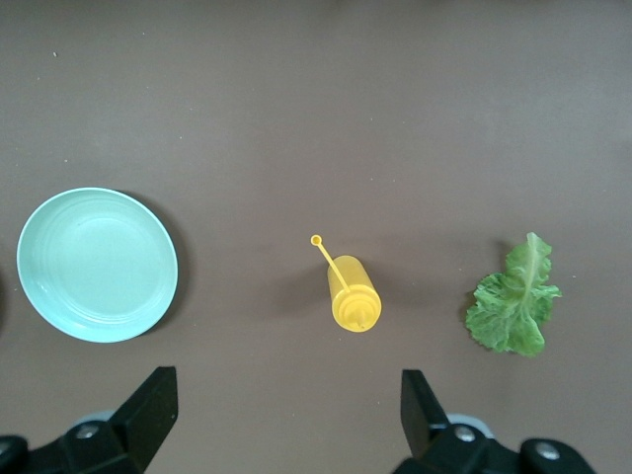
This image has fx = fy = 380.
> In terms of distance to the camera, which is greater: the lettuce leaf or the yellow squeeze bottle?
the lettuce leaf
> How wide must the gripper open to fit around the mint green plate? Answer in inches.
7.8 inches
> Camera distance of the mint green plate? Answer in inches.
19.4 inches
